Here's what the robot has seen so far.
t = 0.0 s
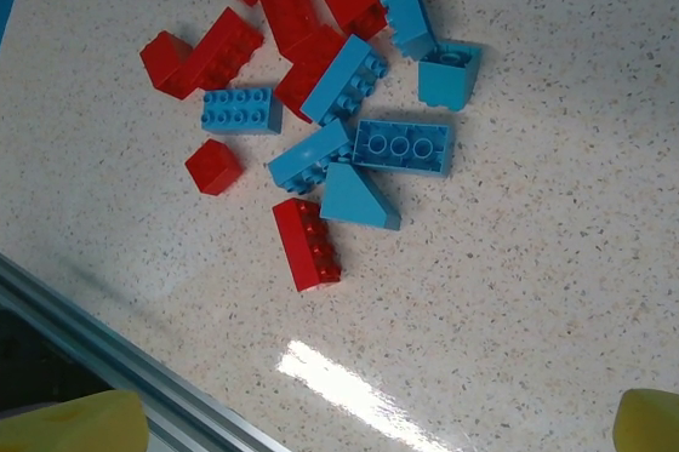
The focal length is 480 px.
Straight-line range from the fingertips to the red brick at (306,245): 0.24 meters.
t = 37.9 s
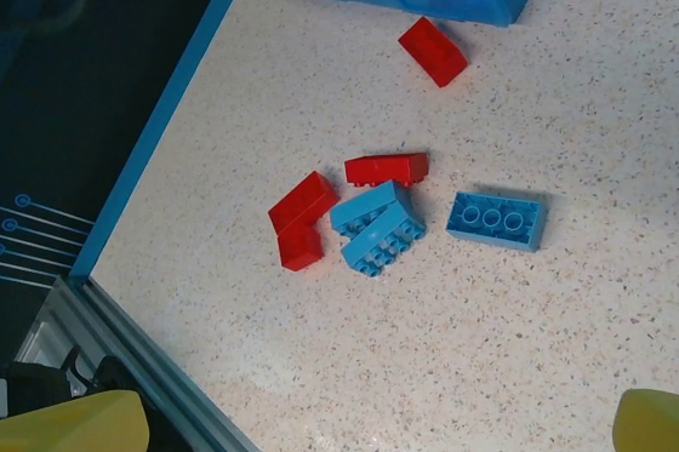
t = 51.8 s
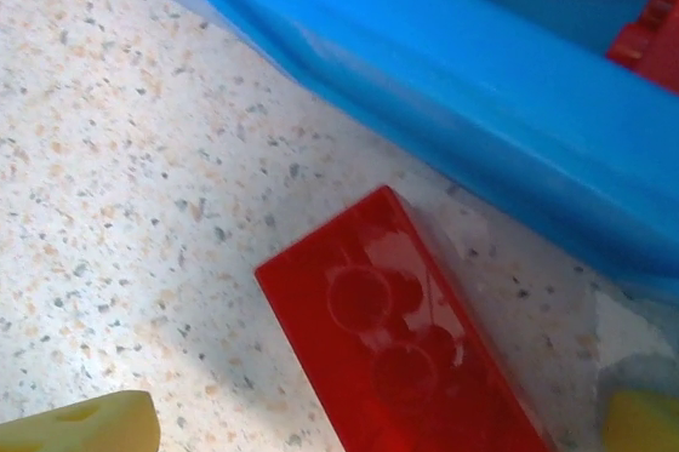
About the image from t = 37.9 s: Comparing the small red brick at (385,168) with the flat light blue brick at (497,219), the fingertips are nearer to the flat light blue brick.
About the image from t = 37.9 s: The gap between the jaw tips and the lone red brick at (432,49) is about 0.38 meters.
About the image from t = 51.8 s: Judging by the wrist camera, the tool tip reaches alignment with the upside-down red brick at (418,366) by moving up.
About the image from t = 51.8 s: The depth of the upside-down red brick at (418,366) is 0.08 meters.
